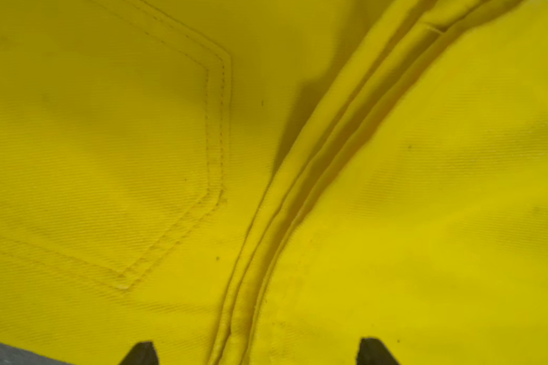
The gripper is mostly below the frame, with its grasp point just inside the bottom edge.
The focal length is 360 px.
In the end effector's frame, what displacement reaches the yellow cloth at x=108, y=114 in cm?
left 5.9 cm / up 3.7 cm / forward 8.1 cm
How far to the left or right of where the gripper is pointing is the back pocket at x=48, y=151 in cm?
left 8.5 cm
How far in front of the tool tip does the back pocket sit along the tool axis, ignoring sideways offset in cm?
7.6 cm
